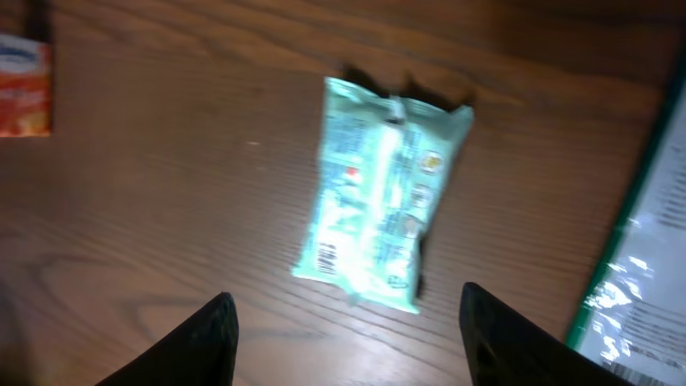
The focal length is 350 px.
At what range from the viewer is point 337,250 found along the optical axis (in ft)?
0.685

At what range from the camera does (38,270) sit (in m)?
0.326

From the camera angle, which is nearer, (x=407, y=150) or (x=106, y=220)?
(x=407, y=150)

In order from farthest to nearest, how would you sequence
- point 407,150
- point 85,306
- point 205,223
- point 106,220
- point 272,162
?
point 85,306
point 106,220
point 205,223
point 272,162
point 407,150

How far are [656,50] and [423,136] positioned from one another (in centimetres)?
11.9

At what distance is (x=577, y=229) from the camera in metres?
0.193

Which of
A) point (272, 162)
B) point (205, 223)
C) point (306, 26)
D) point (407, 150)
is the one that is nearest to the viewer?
point (407, 150)

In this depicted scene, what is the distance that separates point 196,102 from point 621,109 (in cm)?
25.6

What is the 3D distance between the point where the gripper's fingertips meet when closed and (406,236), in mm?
106

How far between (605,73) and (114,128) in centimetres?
32.6

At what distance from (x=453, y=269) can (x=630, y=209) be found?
0.317ft

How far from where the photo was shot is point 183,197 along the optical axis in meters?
0.263

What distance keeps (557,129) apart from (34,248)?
43.3 cm

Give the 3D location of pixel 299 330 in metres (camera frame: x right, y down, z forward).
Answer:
(-0.030, 0.103, 0.255)

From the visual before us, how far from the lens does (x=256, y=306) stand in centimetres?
26.2

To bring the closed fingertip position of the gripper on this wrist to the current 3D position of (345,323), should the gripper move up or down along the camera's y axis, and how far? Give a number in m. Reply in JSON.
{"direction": "down", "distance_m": 0.058}

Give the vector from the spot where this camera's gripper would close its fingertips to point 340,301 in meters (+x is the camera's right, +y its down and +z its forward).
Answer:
(0.001, 0.042, 0.147)

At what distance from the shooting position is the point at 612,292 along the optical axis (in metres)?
0.185

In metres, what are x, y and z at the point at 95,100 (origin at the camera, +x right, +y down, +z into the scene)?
(-0.191, -0.071, 0.270)

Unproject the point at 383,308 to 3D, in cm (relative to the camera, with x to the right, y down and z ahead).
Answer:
(2.9, 7.9, 23.4)

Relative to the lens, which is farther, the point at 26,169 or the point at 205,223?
the point at 26,169

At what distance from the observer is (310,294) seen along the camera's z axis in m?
0.247

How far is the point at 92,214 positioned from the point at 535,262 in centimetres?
33.7

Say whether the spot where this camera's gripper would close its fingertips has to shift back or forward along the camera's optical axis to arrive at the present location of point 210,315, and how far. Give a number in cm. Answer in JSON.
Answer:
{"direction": "back", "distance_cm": 1.7}

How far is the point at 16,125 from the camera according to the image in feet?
0.858

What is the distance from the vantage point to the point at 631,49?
0.564ft
